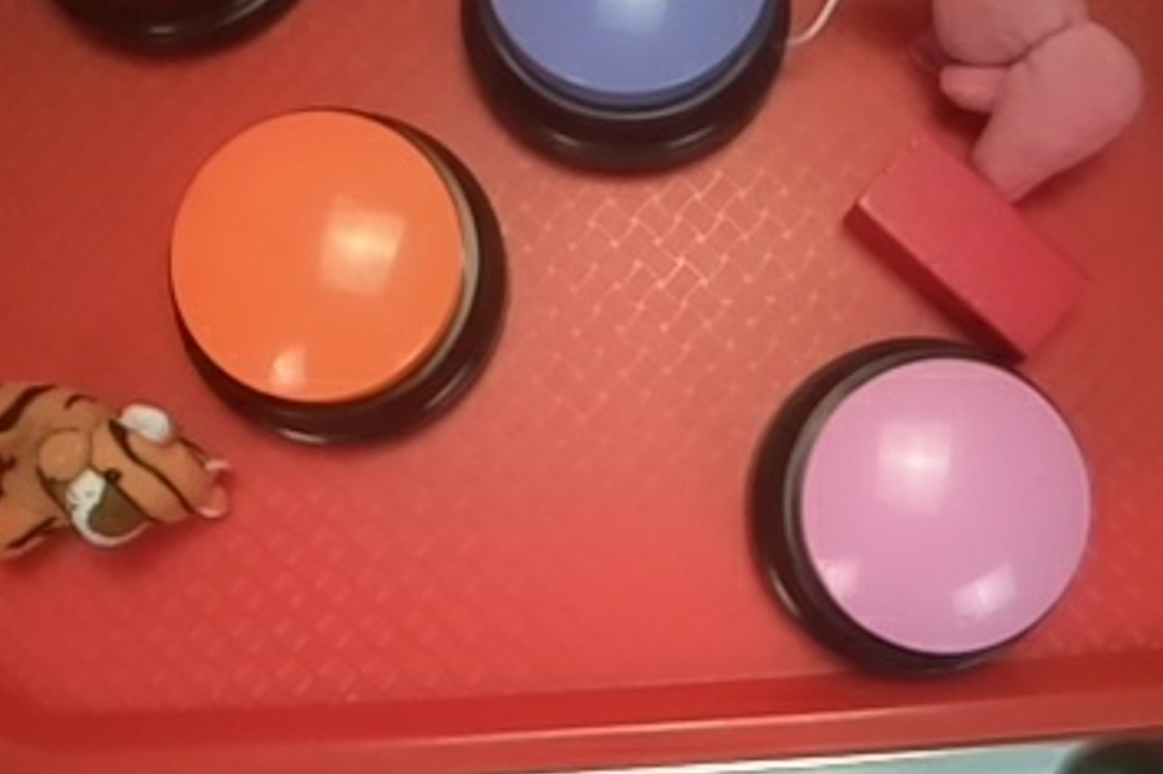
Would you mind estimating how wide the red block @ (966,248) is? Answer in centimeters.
Around 3.1 centimeters, I'd say.
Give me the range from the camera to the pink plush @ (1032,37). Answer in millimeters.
It's about 258 millimeters away.
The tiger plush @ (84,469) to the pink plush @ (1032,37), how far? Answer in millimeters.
Around 250 millimeters, point to point.
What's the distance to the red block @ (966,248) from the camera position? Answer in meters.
Somewhere near 0.273 meters.
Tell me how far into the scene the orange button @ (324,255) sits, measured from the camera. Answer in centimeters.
Its depth is about 25.1 centimeters.
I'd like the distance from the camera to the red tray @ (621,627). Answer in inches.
The red tray @ (621,627) sits about 11.1 inches away.
